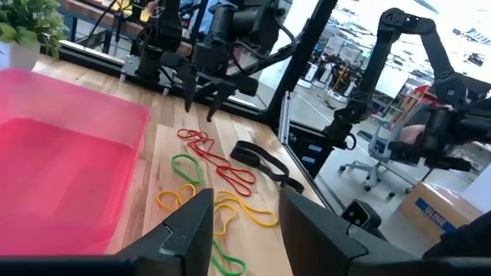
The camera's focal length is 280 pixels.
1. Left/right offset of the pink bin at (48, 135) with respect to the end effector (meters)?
0.258 left
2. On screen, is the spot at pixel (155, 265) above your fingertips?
no
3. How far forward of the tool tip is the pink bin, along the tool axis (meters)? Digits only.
0.268
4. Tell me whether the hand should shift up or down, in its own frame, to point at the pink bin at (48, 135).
down
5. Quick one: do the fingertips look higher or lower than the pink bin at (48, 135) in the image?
lower
